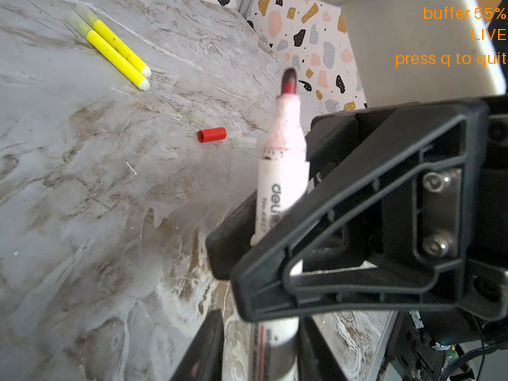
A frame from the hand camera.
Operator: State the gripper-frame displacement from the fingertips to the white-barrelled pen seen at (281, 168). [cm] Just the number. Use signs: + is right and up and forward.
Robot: (0.6, 6.1, 0.3)
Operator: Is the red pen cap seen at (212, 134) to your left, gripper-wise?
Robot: yes
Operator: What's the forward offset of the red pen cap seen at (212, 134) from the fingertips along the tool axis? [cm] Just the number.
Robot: 26.5
